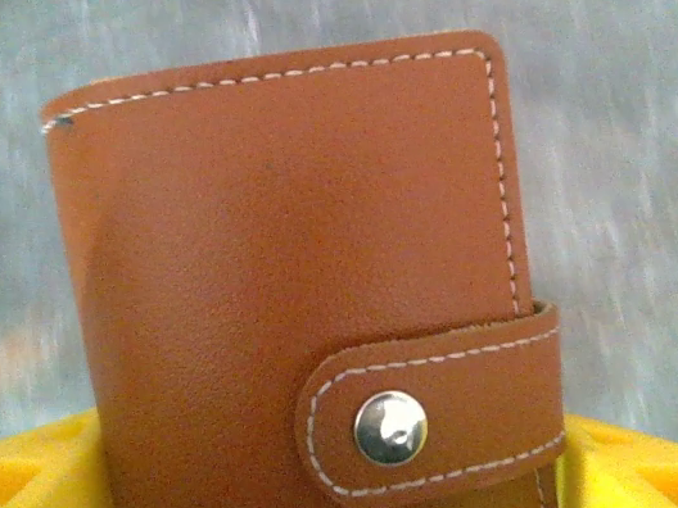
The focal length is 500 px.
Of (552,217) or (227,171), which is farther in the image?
(552,217)

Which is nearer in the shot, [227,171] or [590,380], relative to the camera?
[227,171]

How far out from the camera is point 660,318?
0.102 meters

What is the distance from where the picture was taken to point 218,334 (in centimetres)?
7.0

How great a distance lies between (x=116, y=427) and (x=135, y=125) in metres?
0.044

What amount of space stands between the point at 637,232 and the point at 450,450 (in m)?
0.061

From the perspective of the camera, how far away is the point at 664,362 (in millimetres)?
104

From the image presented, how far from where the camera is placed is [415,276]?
0.236 feet

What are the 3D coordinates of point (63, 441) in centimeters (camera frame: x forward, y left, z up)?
(7.7, 4.2, -2.9)

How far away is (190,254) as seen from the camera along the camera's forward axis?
2.75 inches

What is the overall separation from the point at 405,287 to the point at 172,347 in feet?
0.111

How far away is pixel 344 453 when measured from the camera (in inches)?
2.62

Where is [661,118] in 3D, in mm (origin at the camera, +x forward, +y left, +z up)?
(94, -62, 26)

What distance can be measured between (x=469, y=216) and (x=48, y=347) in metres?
0.090

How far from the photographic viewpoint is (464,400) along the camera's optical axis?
0.073 meters

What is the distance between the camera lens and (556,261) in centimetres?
10.0

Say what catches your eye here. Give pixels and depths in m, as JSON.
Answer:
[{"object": "card holder", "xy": [298, 303], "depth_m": 0.069}]
